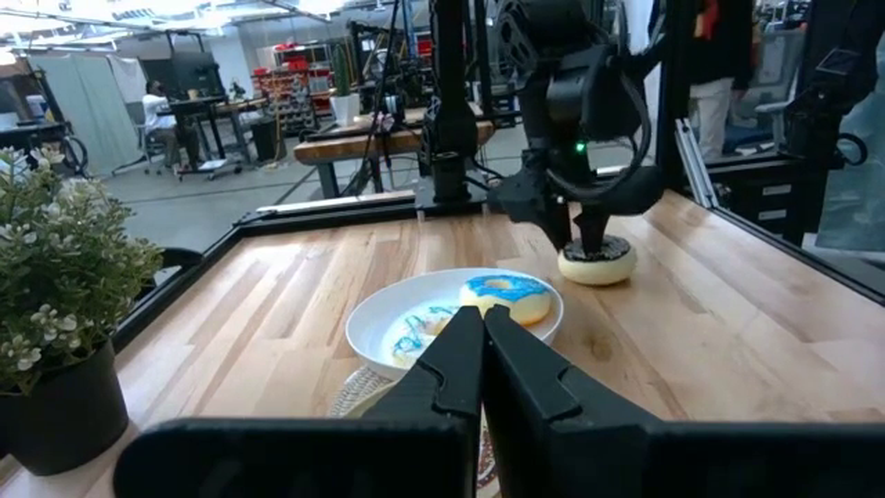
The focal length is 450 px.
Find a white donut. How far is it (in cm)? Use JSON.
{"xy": [512, 291], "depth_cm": 39.5}
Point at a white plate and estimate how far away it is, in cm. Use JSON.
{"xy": [434, 288], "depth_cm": 48.7}
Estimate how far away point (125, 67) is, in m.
4.175
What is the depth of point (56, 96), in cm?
388.5
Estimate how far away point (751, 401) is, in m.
0.305
